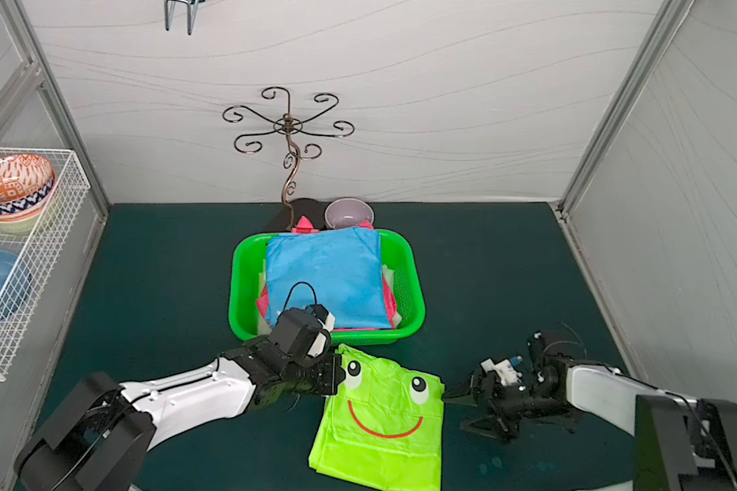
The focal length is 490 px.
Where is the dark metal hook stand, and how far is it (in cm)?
(249, 142), 87.3 cm
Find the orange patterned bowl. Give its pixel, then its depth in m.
(6, 188), 0.746 m
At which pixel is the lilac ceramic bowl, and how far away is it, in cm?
(339, 213), 114.5 cm
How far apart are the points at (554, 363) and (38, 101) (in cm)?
106.2
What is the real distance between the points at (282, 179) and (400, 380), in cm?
46.9
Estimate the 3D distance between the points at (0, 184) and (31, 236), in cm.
15.2
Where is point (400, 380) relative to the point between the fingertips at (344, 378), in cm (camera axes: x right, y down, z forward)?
10.6, 1.1, 3.4
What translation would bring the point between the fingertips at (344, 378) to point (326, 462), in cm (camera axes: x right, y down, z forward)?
-3.2, 12.4, -6.0
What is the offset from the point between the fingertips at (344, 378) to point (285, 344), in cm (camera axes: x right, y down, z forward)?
-9.3, -9.6, -18.2
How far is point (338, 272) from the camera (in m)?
0.998
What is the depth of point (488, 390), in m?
0.802
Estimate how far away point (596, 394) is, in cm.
61.5
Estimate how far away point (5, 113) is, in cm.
82.8
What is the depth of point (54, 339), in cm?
104.8
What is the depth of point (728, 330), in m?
0.789
